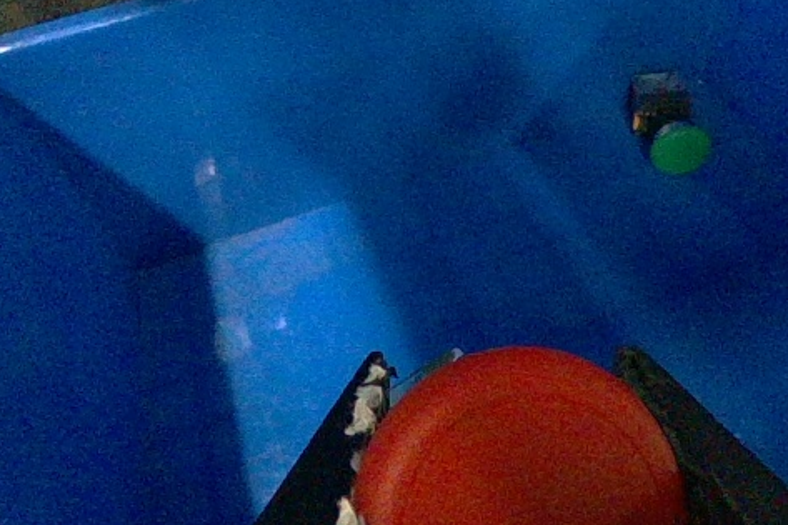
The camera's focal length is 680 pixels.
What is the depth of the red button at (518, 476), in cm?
7.5
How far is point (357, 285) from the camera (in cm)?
39.4
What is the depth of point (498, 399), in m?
0.07
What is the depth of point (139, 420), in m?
0.34
